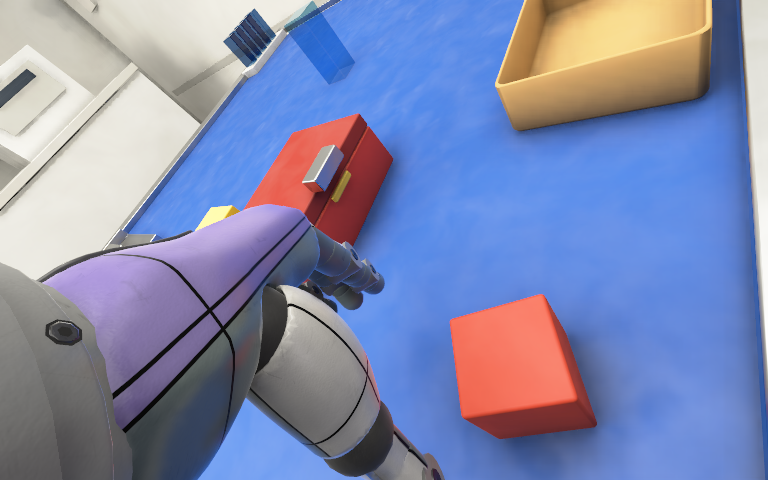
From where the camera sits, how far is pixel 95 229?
5.678 feet

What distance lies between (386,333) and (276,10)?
179.3 cm

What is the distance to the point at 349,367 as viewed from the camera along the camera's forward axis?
0.093 metres

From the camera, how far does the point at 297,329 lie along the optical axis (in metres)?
0.086

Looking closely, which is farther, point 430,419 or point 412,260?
point 412,260

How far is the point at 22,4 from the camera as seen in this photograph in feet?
6.717

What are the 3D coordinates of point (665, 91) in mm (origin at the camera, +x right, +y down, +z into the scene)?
(188, -99, 244)

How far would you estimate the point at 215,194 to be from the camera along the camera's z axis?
662 mm

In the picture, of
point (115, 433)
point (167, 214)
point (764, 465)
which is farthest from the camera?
point (167, 214)

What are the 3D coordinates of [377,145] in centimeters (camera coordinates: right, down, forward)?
(-0.7, -9.9, 38.3)

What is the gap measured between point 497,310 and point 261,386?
0.131m

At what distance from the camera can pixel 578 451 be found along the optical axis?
6.91 inches

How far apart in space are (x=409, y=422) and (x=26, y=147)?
2243mm

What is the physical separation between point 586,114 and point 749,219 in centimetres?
12.9

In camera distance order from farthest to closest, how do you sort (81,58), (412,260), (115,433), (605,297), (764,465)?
(81,58) → (412,260) → (605,297) → (764,465) → (115,433)

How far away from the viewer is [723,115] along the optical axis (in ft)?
0.748

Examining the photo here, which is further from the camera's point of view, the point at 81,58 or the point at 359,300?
the point at 81,58

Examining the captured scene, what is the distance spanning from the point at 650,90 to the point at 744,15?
75mm

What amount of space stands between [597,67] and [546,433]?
0.231m

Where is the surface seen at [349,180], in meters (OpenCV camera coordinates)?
(-0.033, -0.057, 0.352)

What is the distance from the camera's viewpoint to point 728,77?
9.46 inches

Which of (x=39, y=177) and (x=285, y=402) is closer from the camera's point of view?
(x=285, y=402)

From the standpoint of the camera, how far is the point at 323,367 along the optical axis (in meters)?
0.088
